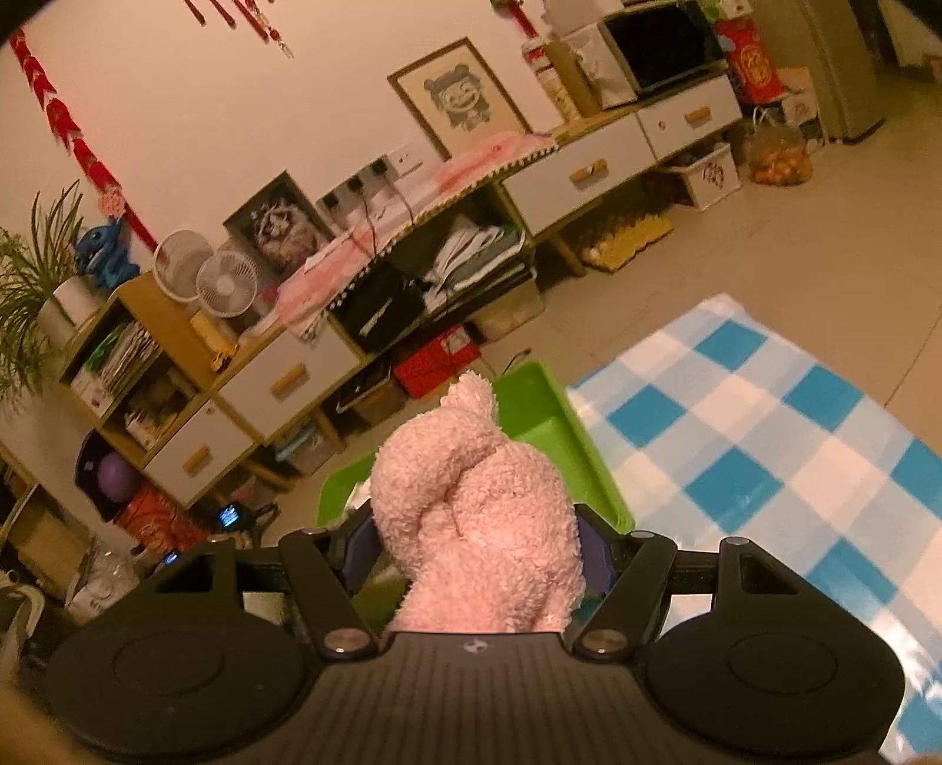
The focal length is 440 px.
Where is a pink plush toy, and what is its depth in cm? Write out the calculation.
Location: (472, 511)
Opposite edges: (375, 520), (566, 494)
Span in pixels = √((566 − 375)² + (520 − 494)²) = 193 px
Physical span ≈ 5.1 cm
Distance = focal length × physical span ÷ span in pixels = 440 × 5.1 ÷ 193 = 11.6 cm
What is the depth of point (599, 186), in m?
1.043
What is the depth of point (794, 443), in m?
0.249
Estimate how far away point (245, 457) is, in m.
1.137
